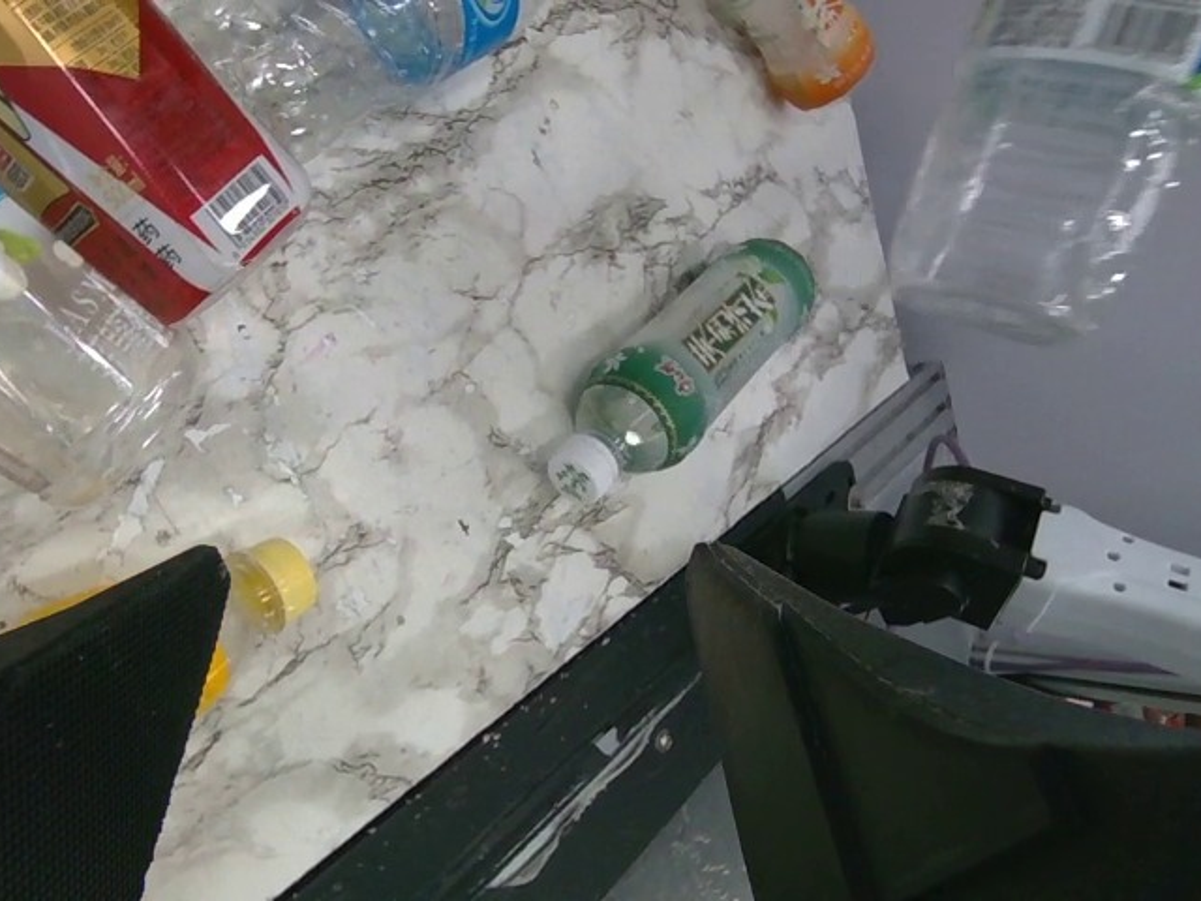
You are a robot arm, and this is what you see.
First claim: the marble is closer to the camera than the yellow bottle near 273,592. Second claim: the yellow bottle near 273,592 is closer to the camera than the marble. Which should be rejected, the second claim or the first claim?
The first claim
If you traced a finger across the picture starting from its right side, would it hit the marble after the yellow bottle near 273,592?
No
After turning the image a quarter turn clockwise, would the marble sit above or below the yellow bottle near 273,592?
Below
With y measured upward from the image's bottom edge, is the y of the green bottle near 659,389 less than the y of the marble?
Yes
